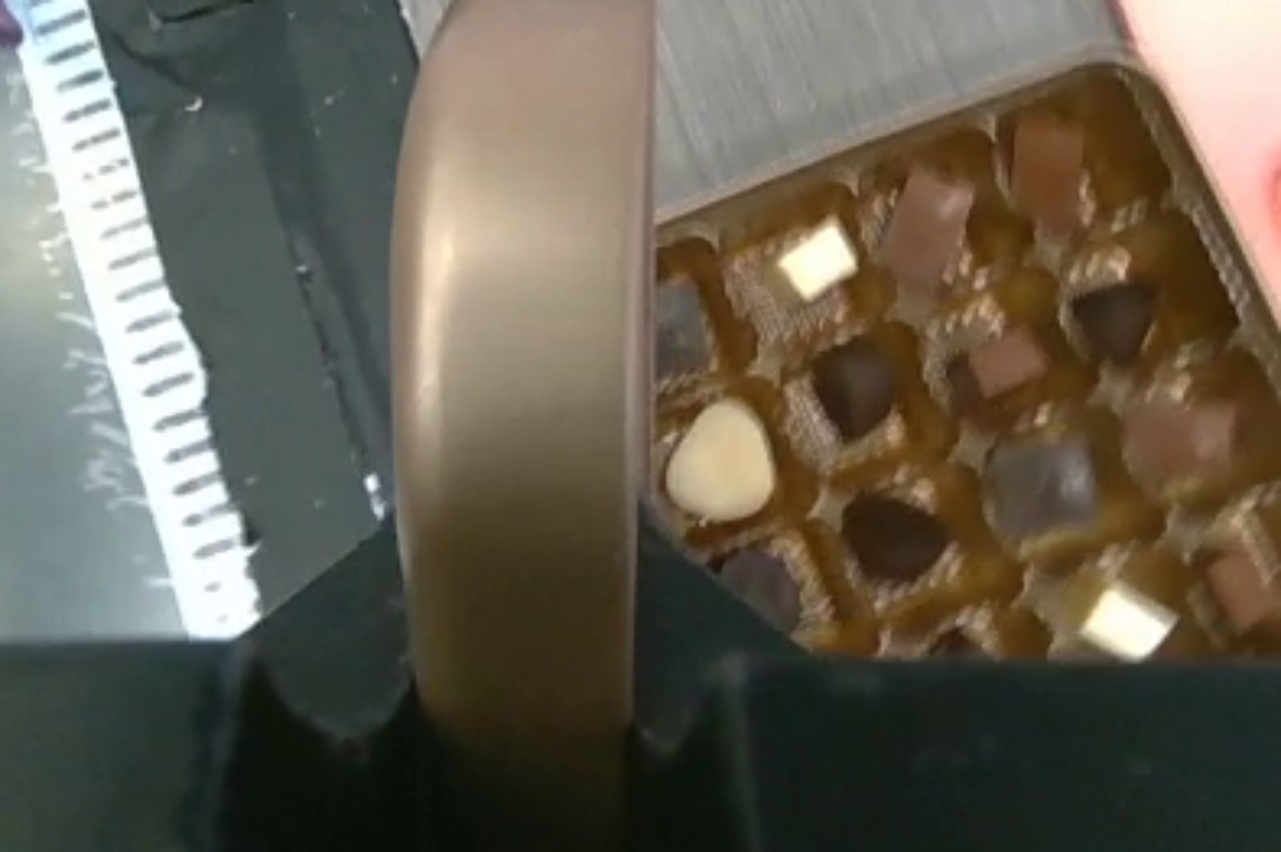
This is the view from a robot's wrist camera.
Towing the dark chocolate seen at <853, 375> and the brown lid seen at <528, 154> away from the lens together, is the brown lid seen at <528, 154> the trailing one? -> Yes.
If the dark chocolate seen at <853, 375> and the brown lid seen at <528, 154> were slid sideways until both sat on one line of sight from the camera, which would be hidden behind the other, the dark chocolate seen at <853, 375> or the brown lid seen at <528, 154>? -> The dark chocolate.
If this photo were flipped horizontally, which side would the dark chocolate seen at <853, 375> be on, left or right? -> Left.
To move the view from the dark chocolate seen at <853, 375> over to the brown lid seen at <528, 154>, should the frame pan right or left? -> Left.
